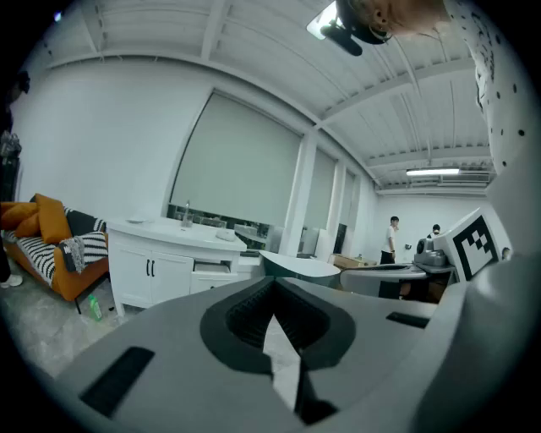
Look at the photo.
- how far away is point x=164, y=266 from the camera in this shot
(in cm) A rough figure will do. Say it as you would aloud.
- sixty-nine centimetres
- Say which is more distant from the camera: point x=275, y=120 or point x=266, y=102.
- point x=275, y=120
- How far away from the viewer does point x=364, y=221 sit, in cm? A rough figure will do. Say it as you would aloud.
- three hundred seven centimetres
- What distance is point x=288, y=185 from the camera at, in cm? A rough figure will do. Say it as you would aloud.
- one hundred ninety-four centimetres
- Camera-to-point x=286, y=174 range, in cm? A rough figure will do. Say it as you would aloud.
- one hundred ninety centimetres
